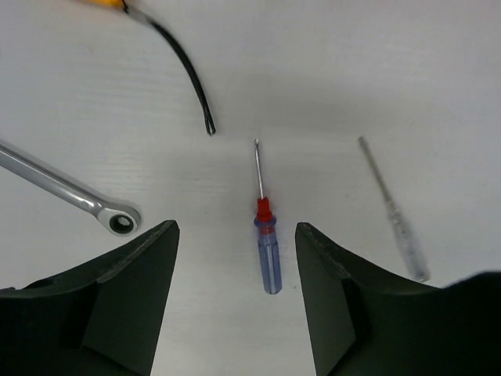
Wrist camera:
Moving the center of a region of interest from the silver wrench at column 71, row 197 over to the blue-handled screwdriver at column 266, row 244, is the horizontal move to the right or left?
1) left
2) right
2)
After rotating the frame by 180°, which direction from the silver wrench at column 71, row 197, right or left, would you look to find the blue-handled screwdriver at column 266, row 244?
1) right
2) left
2)
